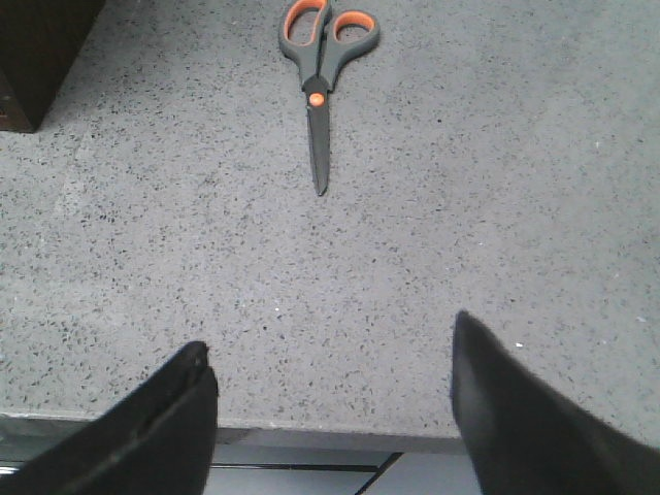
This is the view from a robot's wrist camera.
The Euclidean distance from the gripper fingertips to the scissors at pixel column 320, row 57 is 32 centimeters.
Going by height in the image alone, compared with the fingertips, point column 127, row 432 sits lower.
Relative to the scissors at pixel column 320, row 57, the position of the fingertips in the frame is lower.
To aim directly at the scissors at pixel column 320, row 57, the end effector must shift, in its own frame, up.
